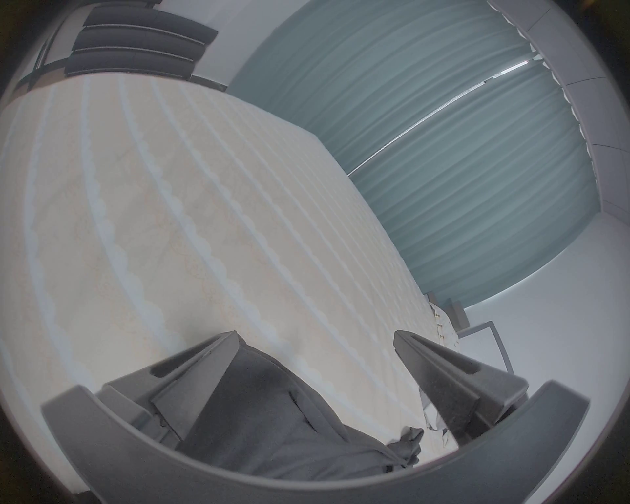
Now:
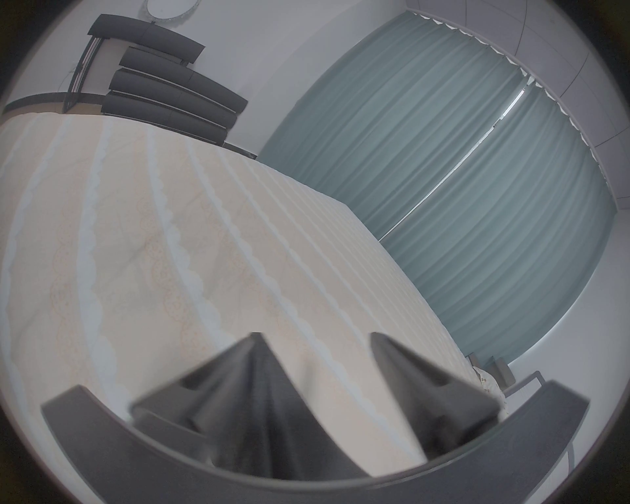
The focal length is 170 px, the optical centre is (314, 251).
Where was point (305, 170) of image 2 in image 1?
[279, 100]
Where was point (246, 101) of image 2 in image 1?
[216, 32]
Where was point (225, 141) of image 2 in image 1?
[193, 73]
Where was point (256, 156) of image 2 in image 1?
[226, 86]
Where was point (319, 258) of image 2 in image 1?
[263, 167]
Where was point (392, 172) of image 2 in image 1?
[369, 106]
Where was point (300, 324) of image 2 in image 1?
[231, 202]
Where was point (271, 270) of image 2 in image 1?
[214, 167]
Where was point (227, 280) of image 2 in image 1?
[179, 170]
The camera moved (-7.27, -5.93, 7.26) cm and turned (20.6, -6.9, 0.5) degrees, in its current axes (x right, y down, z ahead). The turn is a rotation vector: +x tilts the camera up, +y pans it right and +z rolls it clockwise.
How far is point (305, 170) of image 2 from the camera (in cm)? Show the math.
Match in image 1: (279, 100)
Lens distortion: too large to triangulate
Depth ≈ 156.5 cm
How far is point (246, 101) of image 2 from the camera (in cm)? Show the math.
Match in image 1: (216, 32)
Lens distortion: too large to triangulate
Depth ≈ 123.4 cm
